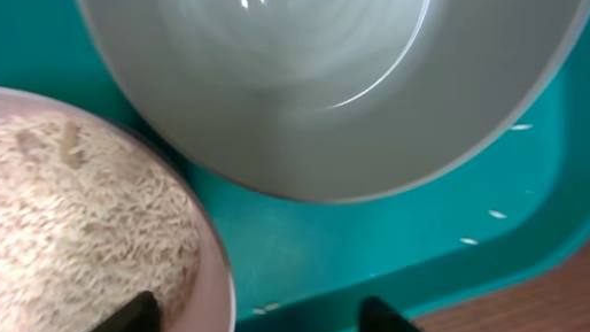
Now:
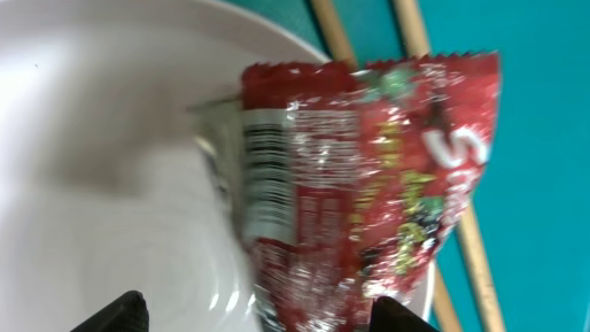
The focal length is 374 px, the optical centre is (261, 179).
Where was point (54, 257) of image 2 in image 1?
out of view
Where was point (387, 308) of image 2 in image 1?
on the gripper
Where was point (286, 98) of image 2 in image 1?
out of view
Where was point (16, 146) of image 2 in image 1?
out of view
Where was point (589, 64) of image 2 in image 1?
out of view
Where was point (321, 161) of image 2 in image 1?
out of view
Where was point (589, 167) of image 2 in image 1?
out of view
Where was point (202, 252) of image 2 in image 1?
out of view
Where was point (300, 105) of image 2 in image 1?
out of view
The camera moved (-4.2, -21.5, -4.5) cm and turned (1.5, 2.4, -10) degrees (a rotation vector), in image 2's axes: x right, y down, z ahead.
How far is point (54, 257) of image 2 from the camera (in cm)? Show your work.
Match in image 1: out of view, so can't triangulate
Depth ≈ 12.7 cm
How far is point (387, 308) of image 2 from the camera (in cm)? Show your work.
Match in image 1: it moves with the camera, so can't triangulate
Depth ≈ 8.5 cm
